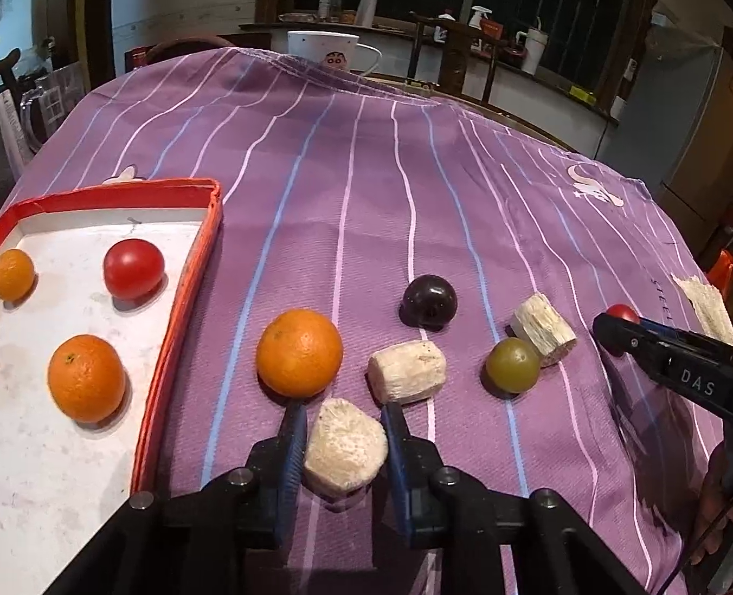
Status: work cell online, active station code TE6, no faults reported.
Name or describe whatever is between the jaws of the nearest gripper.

a pale, whitish chunk

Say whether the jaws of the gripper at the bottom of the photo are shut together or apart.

The jaws are partly open, with a gap between their tips.

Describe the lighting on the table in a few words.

indoor lighting, fairly dim

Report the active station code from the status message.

The active station code is TE6.

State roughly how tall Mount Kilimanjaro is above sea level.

Mount Kilimanjaro is about 5,895 metres tall.

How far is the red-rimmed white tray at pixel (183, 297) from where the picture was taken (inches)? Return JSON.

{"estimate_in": 4.7}

